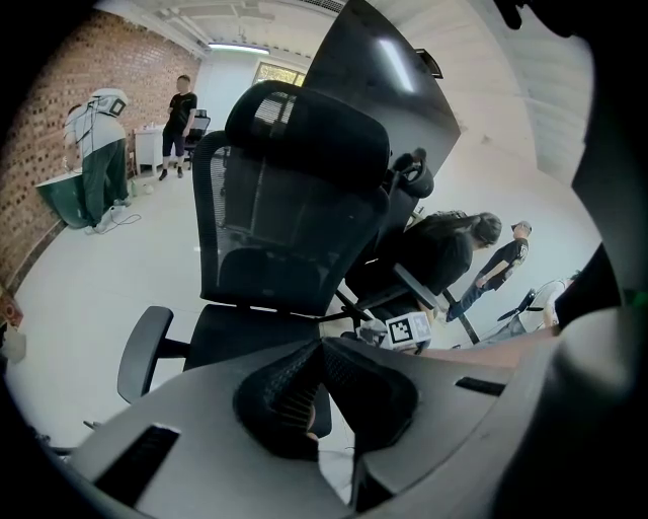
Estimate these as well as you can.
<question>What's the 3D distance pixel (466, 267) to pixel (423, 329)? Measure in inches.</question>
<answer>around 17.1in</answer>
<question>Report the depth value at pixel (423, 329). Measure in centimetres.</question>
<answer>around 29.5cm</answer>
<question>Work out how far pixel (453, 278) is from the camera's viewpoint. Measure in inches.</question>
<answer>around 20.9in</answer>
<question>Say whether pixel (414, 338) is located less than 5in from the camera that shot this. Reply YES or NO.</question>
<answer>NO</answer>
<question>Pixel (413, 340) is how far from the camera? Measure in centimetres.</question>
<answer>around 28.5cm</answer>
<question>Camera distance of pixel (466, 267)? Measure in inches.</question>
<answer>around 19.6in</answer>
